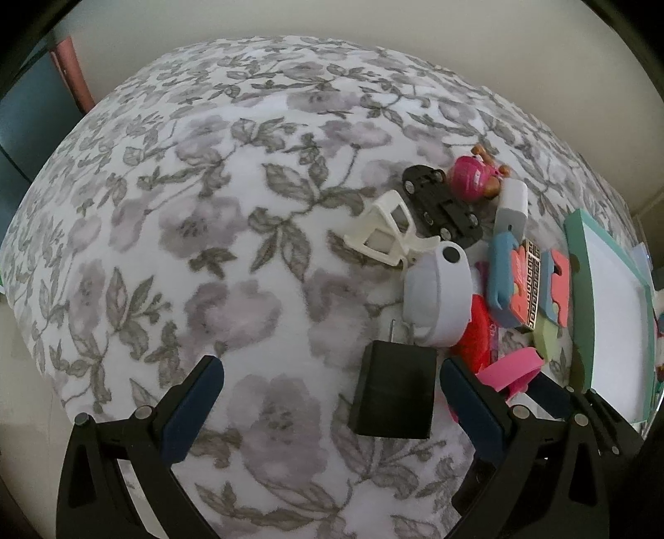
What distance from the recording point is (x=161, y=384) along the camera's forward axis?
13.1 centimetres

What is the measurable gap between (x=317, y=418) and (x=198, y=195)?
0.606 feet

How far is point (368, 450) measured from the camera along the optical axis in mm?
127

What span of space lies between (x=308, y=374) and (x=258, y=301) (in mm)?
54

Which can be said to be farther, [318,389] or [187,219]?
[187,219]

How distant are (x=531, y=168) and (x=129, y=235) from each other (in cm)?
43.5

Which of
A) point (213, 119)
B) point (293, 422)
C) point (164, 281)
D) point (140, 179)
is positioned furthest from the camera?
point (213, 119)

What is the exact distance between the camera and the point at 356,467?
122mm

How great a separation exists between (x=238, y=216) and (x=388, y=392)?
150mm

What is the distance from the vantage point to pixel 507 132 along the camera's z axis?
22.5 centimetres

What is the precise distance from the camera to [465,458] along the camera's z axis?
0.124 metres

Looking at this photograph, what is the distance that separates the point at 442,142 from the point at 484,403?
0.799 ft

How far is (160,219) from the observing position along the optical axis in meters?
0.169

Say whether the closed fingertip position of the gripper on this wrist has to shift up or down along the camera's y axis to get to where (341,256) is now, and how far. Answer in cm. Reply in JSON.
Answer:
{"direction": "up", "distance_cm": 5.3}

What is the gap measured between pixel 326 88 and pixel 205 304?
0.271 m

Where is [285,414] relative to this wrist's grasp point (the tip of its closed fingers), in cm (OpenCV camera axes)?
(-2.6, 4.0, 0.1)

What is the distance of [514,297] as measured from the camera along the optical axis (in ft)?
0.424

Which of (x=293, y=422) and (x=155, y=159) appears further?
(x=155, y=159)

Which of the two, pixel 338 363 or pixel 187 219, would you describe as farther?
pixel 187 219

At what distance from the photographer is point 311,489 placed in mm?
116

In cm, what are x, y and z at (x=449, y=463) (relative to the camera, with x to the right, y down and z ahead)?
(7.7, 11.6, 12.3)

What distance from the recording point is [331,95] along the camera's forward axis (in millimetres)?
221

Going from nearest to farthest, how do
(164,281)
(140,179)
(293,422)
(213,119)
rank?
(293,422)
(164,281)
(140,179)
(213,119)

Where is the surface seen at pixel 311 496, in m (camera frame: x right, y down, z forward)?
(-0.012, 0.127, 0.114)

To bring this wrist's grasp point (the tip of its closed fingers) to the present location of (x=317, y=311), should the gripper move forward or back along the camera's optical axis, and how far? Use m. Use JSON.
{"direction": "forward", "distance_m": 0.022}

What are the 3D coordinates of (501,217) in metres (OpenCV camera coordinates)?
(0.130, -0.052, 0.159)

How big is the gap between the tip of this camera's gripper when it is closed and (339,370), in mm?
19
